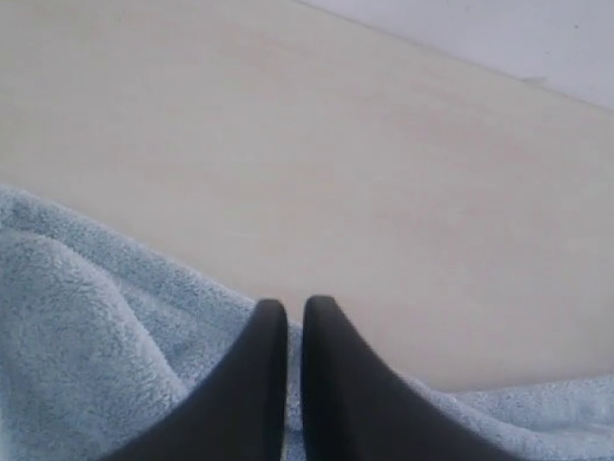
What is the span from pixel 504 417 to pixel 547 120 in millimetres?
301

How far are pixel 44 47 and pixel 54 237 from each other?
0.453 ft

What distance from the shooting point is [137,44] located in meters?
0.371

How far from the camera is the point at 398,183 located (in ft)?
1.304

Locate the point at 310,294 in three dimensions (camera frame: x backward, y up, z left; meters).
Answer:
(-0.321, -0.035, -0.002)

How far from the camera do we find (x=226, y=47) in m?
0.404

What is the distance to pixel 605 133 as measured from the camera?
54.3 centimetres

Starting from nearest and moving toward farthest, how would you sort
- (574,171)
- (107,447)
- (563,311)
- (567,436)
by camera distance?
(107,447) → (567,436) → (563,311) → (574,171)

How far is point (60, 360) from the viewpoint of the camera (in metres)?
0.242

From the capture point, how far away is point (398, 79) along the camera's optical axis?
46.5 cm

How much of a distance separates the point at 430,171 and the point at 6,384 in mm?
296

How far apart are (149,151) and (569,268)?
30.0 centimetres

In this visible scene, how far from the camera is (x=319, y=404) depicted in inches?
3.51

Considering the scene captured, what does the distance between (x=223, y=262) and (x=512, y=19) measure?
333 millimetres

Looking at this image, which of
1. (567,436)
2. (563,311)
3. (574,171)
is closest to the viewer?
(567,436)

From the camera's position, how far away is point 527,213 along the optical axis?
0.434m

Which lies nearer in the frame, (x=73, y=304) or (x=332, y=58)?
(x=73, y=304)

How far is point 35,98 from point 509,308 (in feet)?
1.016

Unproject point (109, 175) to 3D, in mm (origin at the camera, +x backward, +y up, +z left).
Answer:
(-311, 30, 107)

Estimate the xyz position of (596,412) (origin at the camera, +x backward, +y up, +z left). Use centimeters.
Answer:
(-34.8, -10.5, -16.8)

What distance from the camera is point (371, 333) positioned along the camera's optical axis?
324 millimetres

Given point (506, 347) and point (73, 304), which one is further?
point (506, 347)

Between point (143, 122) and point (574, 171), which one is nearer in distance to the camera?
point (143, 122)
